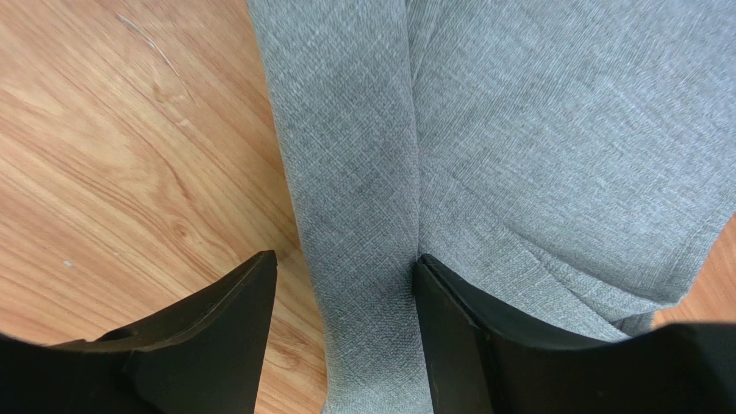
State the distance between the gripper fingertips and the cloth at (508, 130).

around 8.2 cm

